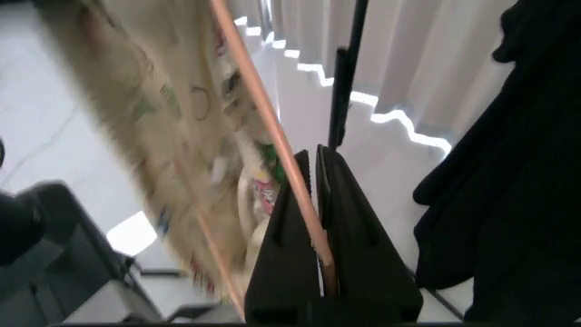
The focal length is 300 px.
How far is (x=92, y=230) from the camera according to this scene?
0.397m

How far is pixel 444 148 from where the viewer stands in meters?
1.274

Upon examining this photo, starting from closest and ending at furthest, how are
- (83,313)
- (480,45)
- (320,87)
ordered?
(83,313) → (480,45) → (320,87)

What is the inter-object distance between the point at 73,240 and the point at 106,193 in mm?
915

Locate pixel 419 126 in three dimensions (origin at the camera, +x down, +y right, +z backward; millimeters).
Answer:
(-162, 588, -1301)

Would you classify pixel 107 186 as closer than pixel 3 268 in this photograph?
No

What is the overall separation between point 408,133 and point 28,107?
187.4cm

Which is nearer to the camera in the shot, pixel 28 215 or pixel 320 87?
pixel 28 215

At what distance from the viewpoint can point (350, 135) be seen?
138.1cm

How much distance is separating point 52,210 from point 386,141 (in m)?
1.243

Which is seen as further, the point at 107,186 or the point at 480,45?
the point at 107,186

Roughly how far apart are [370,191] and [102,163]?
45.63 inches

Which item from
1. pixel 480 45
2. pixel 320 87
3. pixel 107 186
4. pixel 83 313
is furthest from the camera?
pixel 320 87

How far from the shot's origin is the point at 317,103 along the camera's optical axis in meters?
1.496

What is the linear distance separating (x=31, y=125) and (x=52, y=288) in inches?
56.31

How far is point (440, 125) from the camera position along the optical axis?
4.110 ft

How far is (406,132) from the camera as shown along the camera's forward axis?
1.365m

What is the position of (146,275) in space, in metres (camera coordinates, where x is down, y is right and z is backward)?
(0.395, -0.497, -1.009)

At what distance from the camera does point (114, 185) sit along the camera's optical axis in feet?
3.919

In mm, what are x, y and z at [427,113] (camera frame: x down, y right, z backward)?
(-209, 592, -1239)

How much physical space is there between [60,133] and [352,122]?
1.383 metres

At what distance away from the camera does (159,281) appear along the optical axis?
3.287 ft

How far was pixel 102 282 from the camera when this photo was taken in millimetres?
349
